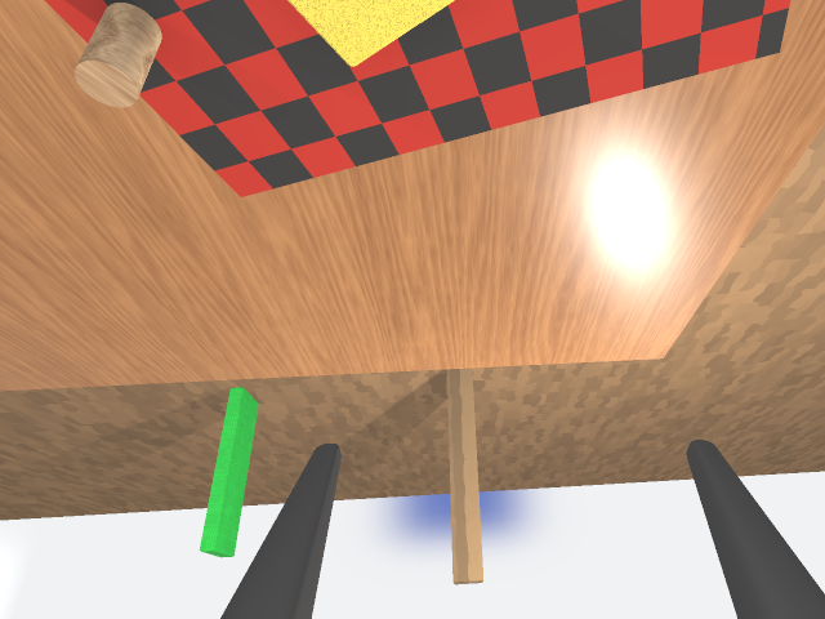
the cylinder side relative to gripper (left/right): Left
the spot at x=290, y=234 left/right of gripper: Left
required lateral move for the spot at x=389, y=161: Left
forward reach from the fingertips to the cylinder: 25.2 centimeters
the spot at x=389, y=161 depth along approach from the fingertips: 34.4 centimeters
